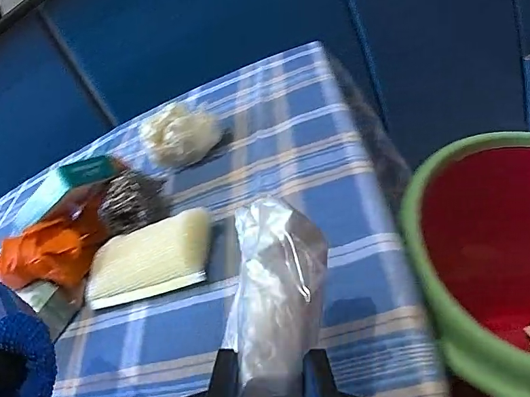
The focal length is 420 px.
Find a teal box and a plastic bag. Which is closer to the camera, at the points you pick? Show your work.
Teal box: pixel (69, 185), depth ≈ 24.9 cm
Plastic bag: pixel (273, 326), depth ≈ 12.2 cm
Depths: 12.2 < 24.9
Closer: plastic bag
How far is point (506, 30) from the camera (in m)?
0.689
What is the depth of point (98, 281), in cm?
25.4
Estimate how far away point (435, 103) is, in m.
0.781
